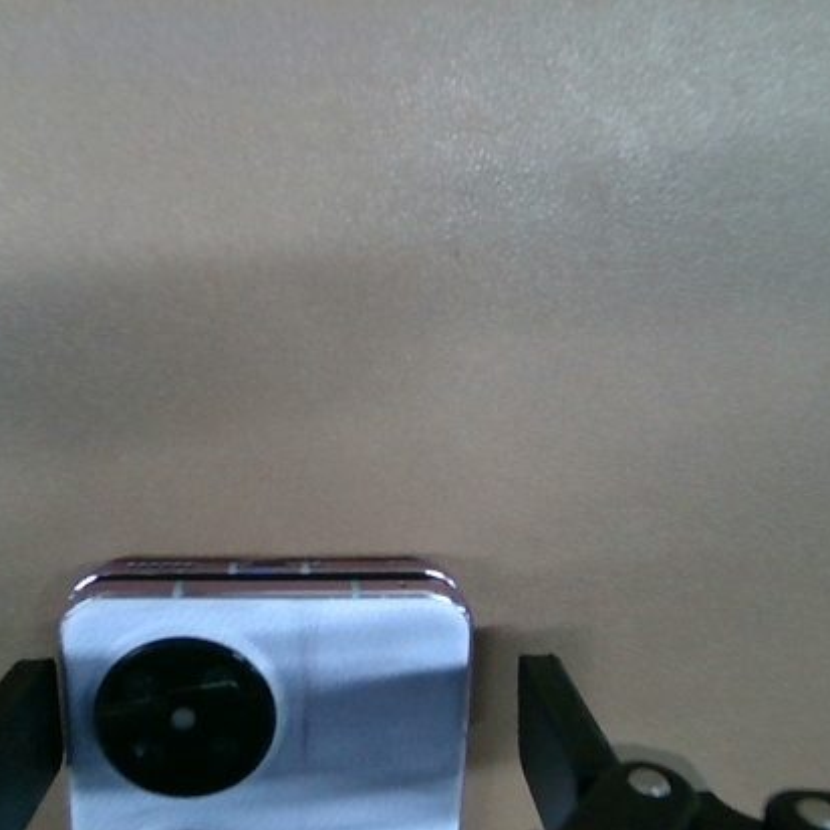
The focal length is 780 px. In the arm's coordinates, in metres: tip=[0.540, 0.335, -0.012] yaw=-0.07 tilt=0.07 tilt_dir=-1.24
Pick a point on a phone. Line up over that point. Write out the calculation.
Phone: pixel (268, 716)
Where the gripper would land: (290, 669)
Gap right in the image ≈ -0.002 m
Gap up in the image ≈ 0.006 m (measured in the arm's xy plane; from this camera angle, the point appears below the landing spot)
Image right, in the arm's axes = (cos(yaw), sin(yaw)) = (cos(-0.07), sin(-0.07)) = (0.998, -0.070)
Image up, in the arm's axes = (-sin(yaw), cos(yaw)) = (0.070, 0.998)
Move = gap right × image right + gap up × image up = -0.002 × (0.998, -0.070) + 0.006 × (0.070, 0.998) = (-0.002, 0.006) m
Target = tip + move = (0.540, 0.335) + (-0.002, 0.006) = (0.538, 0.341) m
Length of the move = √((-0.002)² + 0.006²) = 0.006 m
Lined up before the move (within 0.02 m)? 0.006 < 0.02, so yes
